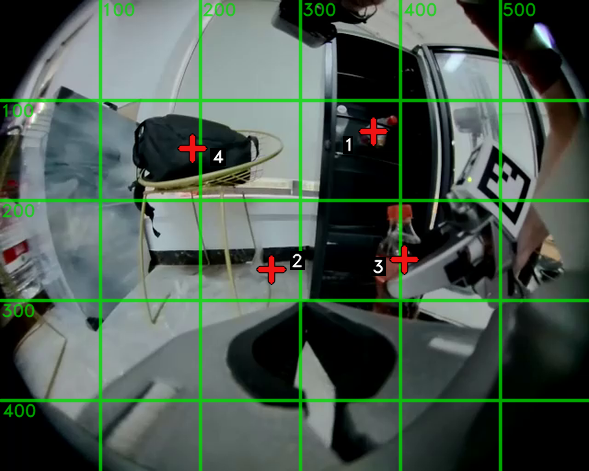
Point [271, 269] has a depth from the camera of 71.8 centimeters.
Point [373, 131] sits 43.3 centimeters from the camera.
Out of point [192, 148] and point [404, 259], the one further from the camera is point [192, 148].
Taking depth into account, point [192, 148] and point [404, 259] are 44.8 centimeters apart.
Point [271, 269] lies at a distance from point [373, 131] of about 78.8 centimeters.
